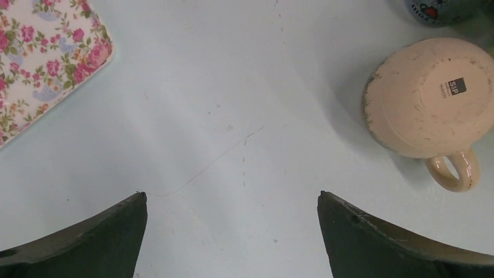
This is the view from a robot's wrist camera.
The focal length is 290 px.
1. Nudging the beige mug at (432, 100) so it sits further from the image's vertical centre line means moving it which way, left or right? Answer in JSON.
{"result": "right"}
2. Which direction, left or right, would the beige mug travel in this view if relocated to the gripper's other side? Answer in JSON.
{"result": "left"}
